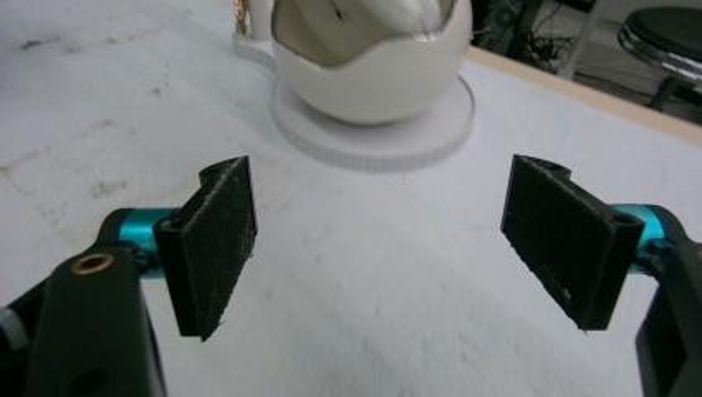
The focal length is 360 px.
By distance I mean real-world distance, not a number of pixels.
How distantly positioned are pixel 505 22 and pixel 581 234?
5.725 feet

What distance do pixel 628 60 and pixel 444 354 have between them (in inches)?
95.33

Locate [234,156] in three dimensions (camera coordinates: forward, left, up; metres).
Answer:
(0.256, 0.083, 0.030)

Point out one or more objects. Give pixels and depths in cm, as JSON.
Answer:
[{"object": "egg bowl", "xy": [373, 70], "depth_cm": 20.3}]

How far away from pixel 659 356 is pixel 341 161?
20.3 centimetres

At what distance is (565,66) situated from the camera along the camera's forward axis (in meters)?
1.60

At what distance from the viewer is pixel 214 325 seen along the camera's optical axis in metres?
0.08

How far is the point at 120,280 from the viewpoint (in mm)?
64

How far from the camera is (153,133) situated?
27.0 centimetres

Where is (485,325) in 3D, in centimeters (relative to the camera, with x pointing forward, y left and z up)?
(17.9, -6.8, -6.4)

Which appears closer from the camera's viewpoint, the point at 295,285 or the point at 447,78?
the point at 295,285

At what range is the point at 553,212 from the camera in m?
0.09

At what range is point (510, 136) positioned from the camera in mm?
285

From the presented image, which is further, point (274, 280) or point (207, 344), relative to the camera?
point (274, 280)

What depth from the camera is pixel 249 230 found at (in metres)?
0.11

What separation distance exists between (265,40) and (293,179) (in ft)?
0.61

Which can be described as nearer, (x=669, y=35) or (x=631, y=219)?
(x=631, y=219)

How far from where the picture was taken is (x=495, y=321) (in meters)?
0.18
